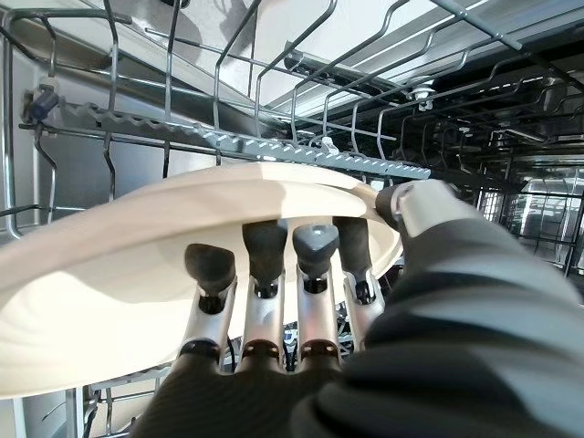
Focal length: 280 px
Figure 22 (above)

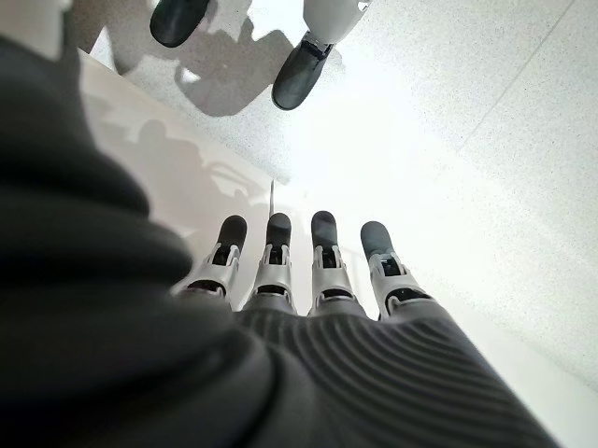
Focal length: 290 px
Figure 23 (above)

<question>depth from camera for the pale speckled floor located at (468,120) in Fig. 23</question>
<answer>~23.9 inches</answer>
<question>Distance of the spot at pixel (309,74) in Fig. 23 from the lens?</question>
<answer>~20.8 inches</answer>
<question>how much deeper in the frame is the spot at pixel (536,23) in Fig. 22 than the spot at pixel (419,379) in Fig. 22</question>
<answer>~5.7 inches</answer>
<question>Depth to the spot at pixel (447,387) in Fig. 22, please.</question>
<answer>~1.8 inches</answer>
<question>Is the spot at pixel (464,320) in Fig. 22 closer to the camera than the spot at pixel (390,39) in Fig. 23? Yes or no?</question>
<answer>Yes</answer>
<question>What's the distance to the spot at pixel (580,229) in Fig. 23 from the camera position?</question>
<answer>~26.2 inches</answer>
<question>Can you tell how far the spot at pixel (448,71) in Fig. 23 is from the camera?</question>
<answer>~23.0 inches</answer>
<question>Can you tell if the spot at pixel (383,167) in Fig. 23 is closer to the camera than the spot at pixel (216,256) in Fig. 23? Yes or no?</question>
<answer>No</answer>
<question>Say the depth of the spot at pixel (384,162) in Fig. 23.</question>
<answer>~23.8 inches</answer>
